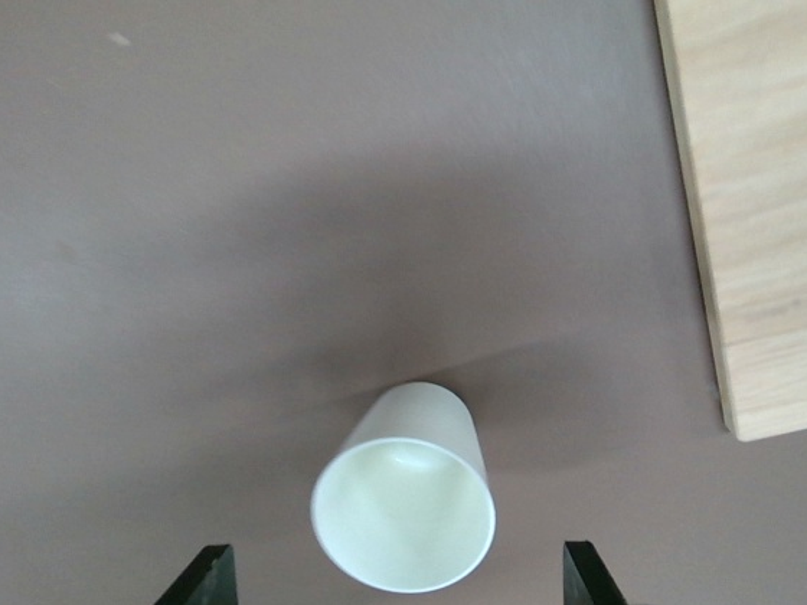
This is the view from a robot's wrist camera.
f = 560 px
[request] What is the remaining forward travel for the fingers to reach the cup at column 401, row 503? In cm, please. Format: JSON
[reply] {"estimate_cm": 12.0}
